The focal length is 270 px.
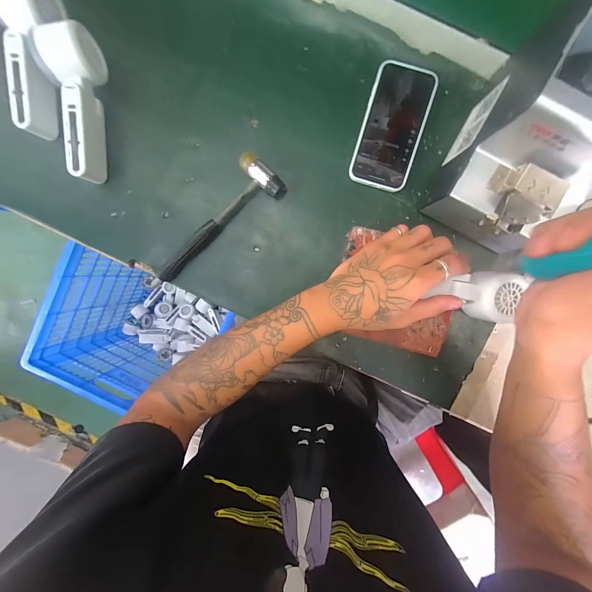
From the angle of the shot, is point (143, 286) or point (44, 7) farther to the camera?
point (143, 286)

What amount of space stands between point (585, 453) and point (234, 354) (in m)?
0.341

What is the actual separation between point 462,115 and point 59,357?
1092 millimetres

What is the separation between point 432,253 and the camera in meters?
0.264

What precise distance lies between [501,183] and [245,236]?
29.2 cm

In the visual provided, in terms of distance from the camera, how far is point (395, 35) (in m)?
0.326

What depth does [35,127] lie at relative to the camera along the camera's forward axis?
330 millimetres

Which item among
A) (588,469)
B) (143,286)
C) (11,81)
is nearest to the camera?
(588,469)

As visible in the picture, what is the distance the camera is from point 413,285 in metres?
0.255

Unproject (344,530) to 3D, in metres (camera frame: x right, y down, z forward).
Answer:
(0.041, 0.199, 0.226)

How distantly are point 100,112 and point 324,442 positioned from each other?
50.6 centimetres

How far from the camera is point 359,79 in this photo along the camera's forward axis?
1.093ft

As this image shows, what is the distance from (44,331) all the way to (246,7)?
86.7cm

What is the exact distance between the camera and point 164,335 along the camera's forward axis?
1054 mm

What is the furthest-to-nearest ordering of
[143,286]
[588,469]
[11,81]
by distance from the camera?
[143,286]
[11,81]
[588,469]

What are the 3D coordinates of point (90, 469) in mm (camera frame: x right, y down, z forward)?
(-180, 151, 232)

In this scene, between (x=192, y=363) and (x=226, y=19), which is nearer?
(x=192, y=363)

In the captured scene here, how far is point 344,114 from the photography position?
340mm

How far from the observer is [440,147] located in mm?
346

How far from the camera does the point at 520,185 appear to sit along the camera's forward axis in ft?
0.822

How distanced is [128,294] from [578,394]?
1.186m

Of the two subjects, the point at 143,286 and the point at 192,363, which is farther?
the point at 143,286

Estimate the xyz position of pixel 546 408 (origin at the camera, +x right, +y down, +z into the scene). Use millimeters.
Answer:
(218, 99, 232)
